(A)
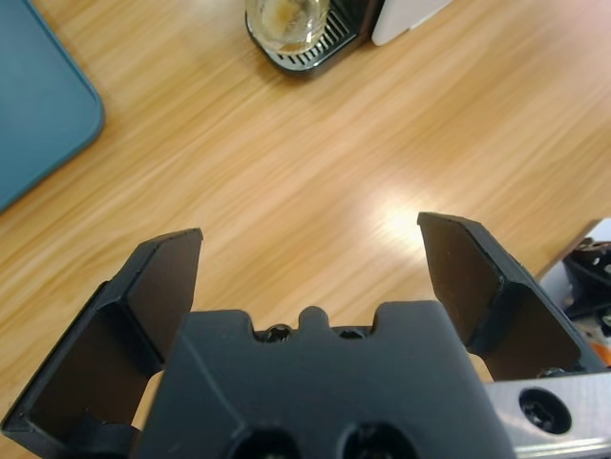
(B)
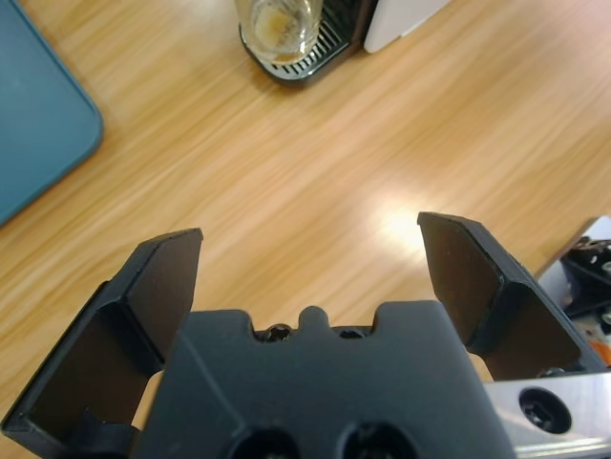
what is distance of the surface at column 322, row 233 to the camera Roughly 270 mm.
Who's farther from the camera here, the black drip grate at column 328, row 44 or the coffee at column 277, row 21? I think the black drip grate.
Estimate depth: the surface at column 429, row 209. Estimated at 277 mm.
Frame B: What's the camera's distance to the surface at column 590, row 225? Maybe 281 mm.
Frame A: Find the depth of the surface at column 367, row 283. About 269 mm.
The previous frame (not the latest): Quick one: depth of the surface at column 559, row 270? It's roughly 275 mm from the lens.
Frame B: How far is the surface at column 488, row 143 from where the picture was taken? I'd estimate 283 mm.
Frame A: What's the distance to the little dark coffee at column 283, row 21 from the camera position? 205 mm from the camera.
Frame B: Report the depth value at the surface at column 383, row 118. It's roughly 277 mm from the lens.
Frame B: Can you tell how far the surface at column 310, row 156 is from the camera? Maybe 272 mm.
